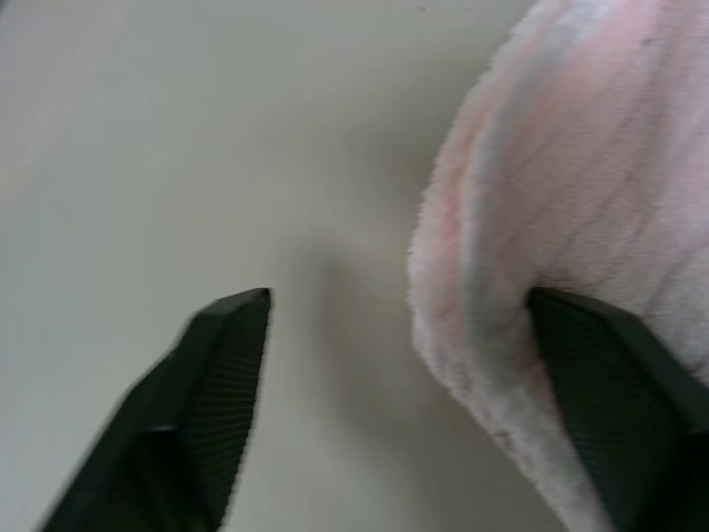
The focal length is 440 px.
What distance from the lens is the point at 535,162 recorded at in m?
0.102

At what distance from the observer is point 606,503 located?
0.069m

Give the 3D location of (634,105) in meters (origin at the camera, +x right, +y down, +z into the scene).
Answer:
(0.066, -0.038, 0.102)

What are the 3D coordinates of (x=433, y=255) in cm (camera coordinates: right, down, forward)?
(1.7, -0.3, 9.3)

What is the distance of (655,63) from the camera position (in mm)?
102

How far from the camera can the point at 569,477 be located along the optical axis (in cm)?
7.7

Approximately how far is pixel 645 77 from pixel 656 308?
56mm

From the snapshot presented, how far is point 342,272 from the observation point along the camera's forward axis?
136mm

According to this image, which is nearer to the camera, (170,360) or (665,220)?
(170,360)

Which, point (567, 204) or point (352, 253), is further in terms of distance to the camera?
point (352, 253)

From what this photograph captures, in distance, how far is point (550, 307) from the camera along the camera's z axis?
0.084 meters

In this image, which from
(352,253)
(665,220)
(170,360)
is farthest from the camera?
(352,253)

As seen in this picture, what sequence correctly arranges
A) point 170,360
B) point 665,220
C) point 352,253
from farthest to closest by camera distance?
point 352,253 → point 665,220 → point 170,360

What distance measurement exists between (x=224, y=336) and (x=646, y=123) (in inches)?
4.09

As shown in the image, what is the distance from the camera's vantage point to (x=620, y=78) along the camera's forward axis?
0.103 meters

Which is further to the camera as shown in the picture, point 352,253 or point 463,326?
point 352,253

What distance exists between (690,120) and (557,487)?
0.280 feet

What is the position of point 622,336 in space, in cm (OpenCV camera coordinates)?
(4.2, 1.1, 6.9)

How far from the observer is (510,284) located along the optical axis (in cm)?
9.1

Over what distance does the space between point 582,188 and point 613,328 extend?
4.2 centimetres

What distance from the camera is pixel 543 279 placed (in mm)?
92

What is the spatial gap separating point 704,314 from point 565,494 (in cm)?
4.4
